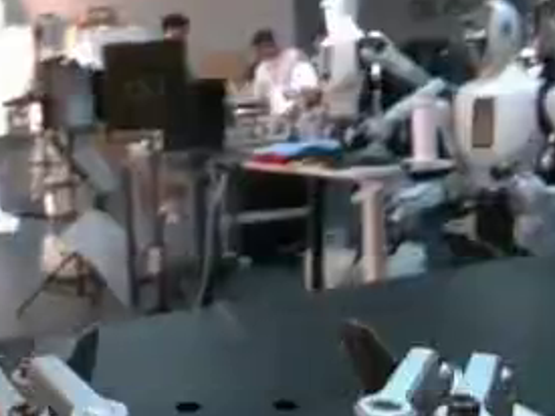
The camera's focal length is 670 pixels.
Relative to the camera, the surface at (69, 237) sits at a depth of 11.6 ft.
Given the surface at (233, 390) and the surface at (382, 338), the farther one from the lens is the surface at (382, 338).
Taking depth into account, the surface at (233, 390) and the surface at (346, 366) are 0.3 ft apart.
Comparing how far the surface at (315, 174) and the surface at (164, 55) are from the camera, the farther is the surface at (164, 55).
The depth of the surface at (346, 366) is 1.9 ft.
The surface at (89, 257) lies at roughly 11.6 ft from the camera.
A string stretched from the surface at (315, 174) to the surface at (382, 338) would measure 4.2 ft.
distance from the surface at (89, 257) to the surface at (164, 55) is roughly 4.9 ft
